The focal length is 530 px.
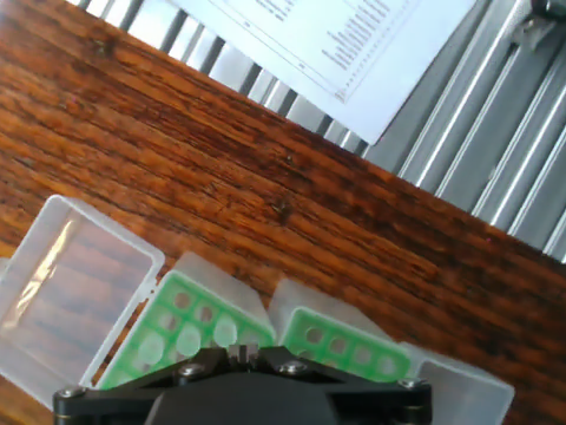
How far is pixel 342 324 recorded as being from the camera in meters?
0.37

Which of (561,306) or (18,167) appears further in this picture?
(561,306)

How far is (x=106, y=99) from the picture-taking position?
0.47 metres

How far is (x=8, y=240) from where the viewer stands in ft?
1.54

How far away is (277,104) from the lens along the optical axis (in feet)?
1.60

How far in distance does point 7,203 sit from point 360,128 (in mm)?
326

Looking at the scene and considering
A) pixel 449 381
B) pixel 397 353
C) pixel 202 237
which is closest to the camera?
pixel 397 353

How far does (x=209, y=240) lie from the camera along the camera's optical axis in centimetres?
48.8

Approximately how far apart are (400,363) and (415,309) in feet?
0.49

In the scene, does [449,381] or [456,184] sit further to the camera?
[456,184]

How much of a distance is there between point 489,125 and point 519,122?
2.8cm

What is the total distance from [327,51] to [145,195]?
0.21 m

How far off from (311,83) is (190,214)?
0.535 ft

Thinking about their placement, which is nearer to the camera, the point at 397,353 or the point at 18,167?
the point at 397,353

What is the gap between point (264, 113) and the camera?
48.5cm

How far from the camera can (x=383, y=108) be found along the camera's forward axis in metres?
0.49

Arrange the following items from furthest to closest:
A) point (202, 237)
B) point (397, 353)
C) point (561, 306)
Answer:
point (561, 306), point (202, 237), point (397, 353)

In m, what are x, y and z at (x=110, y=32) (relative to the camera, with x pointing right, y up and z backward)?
(-0.153, 0.160, -0.465)

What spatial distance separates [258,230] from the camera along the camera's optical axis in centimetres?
49.2

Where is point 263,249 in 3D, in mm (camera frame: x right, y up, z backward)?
(-18, -35, -494)

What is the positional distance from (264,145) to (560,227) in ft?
0.96

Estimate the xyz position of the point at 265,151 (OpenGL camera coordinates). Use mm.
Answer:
(-16, 56, -487)

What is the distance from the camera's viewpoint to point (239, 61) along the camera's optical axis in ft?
1.57
